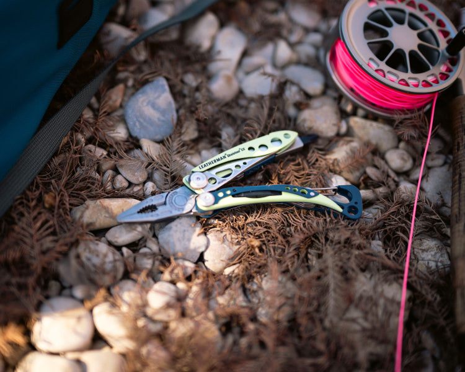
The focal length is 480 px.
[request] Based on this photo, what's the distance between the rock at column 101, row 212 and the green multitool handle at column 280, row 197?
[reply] I'd say 10.7 centimeters.
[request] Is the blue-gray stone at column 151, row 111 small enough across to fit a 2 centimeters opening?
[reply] No.
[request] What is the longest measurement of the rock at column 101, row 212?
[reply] I'd guess 4.0 centimeters.
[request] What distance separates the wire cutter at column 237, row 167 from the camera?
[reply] The depth is 29.9 centimeters.
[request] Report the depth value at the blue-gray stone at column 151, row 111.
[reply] Approximately 32.3 centimeters.
